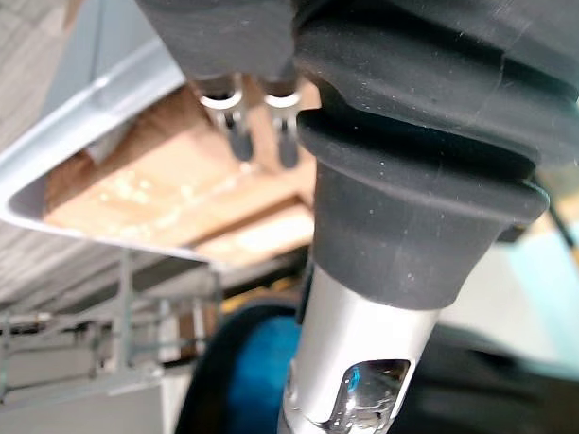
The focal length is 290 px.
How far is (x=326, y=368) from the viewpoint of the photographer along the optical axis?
0.086 metres

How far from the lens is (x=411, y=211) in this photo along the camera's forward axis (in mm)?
61

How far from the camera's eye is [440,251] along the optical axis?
2.52 inches

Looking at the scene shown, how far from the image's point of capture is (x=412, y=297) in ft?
0.229

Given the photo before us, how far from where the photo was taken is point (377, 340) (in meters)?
0.076

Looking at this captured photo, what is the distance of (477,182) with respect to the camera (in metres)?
0.055

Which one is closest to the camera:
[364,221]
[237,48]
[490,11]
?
[490,11]

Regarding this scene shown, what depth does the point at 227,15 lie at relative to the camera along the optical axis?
8.5 centimetres

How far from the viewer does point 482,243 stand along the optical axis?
6.5 cm

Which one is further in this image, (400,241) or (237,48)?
(237,48)

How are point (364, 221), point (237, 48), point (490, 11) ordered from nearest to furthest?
point (490, 11), point (364, 221), point (237, 48)

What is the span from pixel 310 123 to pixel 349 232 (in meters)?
0.028

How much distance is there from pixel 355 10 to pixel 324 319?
73 millimetres

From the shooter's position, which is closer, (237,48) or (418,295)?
(418,295)

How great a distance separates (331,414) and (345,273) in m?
0.053

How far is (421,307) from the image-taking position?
72 mm

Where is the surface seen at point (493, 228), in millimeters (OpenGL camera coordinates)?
(45, -2, -61)

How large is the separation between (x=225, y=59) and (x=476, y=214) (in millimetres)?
98

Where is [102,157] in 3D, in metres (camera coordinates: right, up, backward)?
(-0.180, 0.058, -0.281)

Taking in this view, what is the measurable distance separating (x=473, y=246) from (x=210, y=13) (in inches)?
3.67

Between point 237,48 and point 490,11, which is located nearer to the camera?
point 490,11

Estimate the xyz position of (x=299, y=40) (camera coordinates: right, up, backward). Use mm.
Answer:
(2, 36, -60)

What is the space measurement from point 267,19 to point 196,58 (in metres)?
0.031
